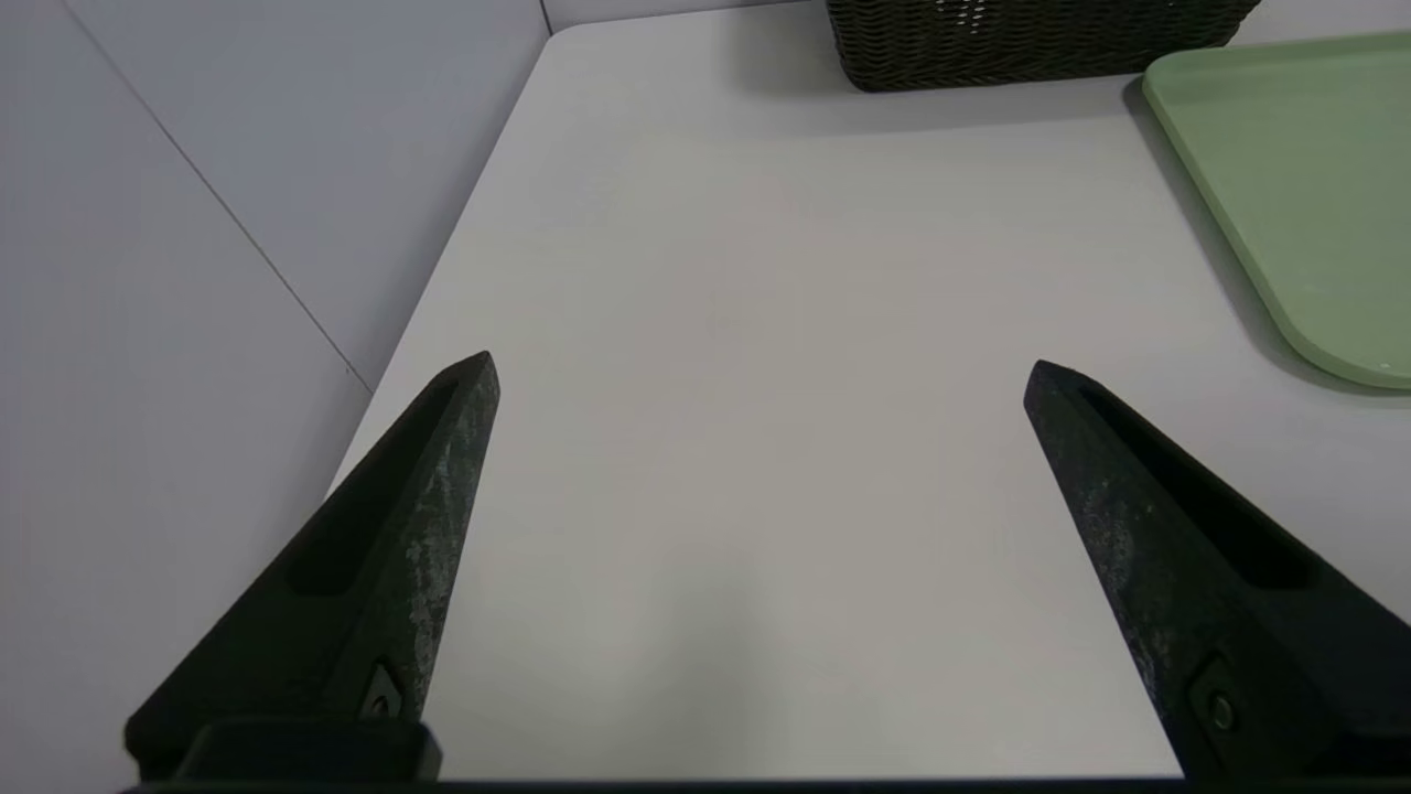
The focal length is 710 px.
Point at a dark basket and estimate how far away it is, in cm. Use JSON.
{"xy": [1024, 45], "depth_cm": 43.5}
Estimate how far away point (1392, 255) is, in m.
0.321
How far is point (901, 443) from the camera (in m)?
0.297
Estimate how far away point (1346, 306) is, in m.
0.306
